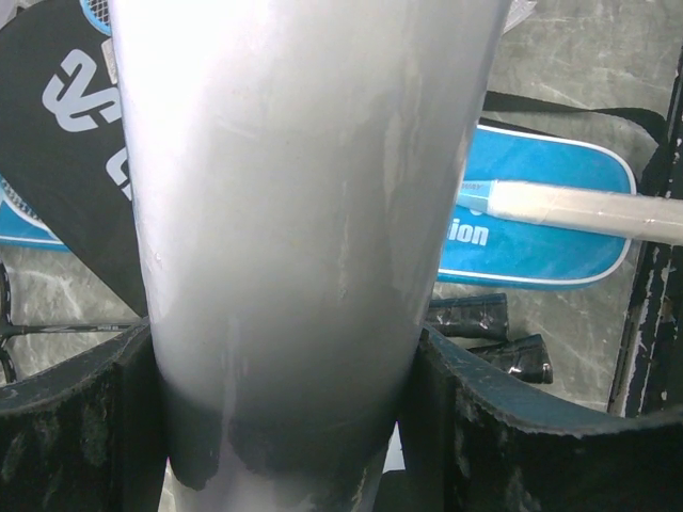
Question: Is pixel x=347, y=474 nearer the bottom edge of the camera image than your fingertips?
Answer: yes

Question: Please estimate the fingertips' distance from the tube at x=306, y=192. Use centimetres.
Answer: 8.8 cm

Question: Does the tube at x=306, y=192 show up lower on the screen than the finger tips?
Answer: no

